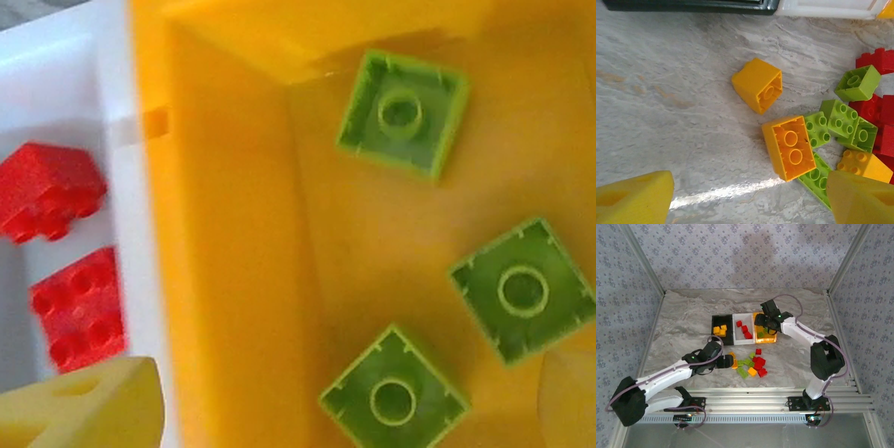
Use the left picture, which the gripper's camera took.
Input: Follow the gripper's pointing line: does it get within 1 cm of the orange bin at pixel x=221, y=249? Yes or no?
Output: no
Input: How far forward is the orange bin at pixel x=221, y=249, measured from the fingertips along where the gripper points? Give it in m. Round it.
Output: Estimated 0.05 m.
